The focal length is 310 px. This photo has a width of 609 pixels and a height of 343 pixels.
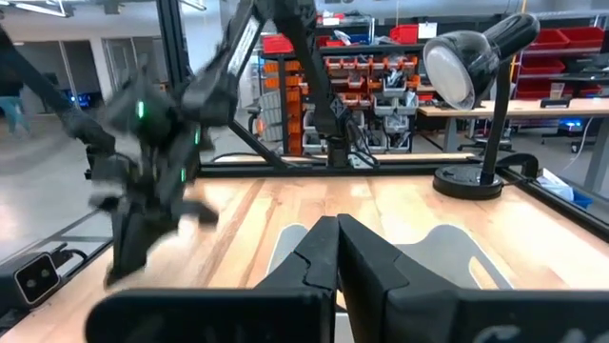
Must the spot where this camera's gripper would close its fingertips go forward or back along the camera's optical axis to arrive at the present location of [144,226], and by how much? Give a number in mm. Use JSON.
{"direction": "forward", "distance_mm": 230}

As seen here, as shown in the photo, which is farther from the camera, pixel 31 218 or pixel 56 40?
pixel 56 40

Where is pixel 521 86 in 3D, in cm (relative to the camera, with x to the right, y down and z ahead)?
(230.3, -92.2, 324.8)

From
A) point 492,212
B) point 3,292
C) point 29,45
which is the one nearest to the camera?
point 3,292

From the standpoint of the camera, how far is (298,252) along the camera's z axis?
0.07 meters

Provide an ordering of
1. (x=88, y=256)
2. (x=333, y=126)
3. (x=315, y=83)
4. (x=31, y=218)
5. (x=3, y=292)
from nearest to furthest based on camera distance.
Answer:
(x=3, y=292) < (x=88, y=256) < (x=315, y=83) < (x=333, y=126) < (x=31, y=218)

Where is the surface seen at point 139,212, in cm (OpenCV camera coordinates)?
(-18.3, 4.4, 33.6)

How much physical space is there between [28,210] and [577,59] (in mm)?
5480

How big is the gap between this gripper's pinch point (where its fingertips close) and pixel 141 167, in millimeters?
305

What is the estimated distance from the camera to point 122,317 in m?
0.03

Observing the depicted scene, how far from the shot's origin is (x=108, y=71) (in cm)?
464.5

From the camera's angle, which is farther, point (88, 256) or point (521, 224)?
point (521, 224)

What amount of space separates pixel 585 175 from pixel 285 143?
2.57 m

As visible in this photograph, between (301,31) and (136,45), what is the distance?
198.42 inches

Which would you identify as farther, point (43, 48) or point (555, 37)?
point (43, 48)

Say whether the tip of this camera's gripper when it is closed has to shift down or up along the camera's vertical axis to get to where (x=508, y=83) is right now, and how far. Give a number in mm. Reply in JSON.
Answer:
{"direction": "up", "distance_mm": 166}

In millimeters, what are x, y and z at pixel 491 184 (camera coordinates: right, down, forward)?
(352, 22, 579)

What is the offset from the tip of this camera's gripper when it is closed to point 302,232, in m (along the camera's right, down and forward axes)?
(-0.015, 0.048, 0.231)

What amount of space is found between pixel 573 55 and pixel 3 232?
17.791ft

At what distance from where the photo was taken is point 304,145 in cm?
231.9

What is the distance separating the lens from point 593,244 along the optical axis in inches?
16.61

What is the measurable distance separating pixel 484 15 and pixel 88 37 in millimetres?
5604

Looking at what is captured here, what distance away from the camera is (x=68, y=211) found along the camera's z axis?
8.249 ft

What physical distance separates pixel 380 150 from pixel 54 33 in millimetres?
5113

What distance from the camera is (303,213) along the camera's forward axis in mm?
539

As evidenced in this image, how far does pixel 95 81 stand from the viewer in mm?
4692

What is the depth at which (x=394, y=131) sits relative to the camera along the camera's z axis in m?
2.17
